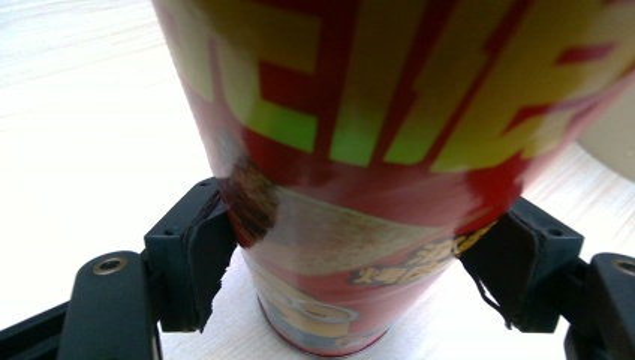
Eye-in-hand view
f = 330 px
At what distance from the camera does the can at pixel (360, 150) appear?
approximately 0.040 m
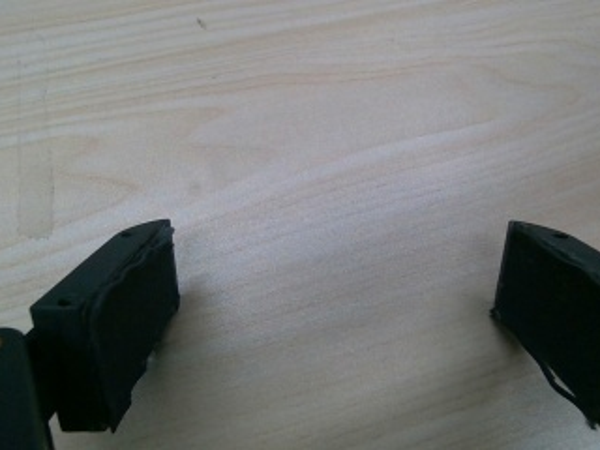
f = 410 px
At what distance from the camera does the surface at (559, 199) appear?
approximately 0.141 m
